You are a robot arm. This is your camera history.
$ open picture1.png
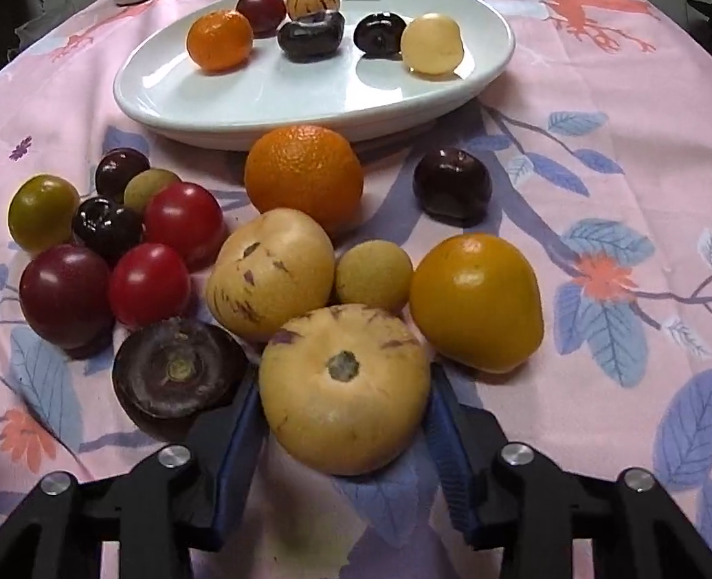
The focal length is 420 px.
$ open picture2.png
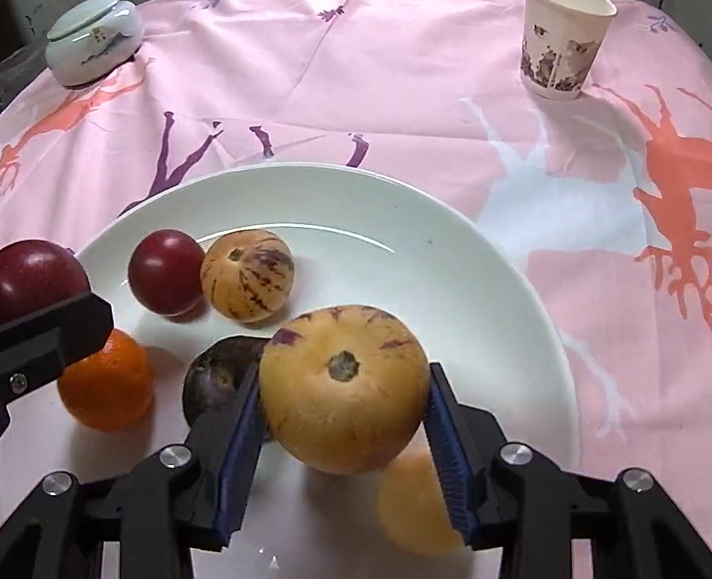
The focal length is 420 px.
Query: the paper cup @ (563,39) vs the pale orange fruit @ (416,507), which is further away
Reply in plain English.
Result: The paper cup is farther.
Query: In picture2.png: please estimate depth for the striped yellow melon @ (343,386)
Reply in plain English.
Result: That's 10 centimetres.
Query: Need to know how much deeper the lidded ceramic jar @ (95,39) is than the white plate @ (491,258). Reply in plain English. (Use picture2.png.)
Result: Around 19 centimetres deeper.
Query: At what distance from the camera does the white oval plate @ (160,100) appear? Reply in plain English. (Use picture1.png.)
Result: It's 23 centimetres away.
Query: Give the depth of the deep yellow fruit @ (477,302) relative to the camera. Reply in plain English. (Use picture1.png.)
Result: It's 11 centimetres away.
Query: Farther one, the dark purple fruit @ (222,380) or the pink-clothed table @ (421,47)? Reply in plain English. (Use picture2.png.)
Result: That would be the pink-clothed table.
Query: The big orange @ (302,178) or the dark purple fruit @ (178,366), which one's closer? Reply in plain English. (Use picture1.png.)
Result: The closer one is the dark purple fruit.
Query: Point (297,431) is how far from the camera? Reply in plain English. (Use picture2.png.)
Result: Point (297,431) sits about 10 centimetres away.
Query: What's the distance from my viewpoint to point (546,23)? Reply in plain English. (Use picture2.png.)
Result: It's about 23 centimetres away.
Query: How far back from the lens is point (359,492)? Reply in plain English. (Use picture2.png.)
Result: 15 centimetres, roughly.
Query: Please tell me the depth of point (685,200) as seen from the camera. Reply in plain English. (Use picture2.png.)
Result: 20 centimetres, roughly.
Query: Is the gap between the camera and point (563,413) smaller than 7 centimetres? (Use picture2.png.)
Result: no
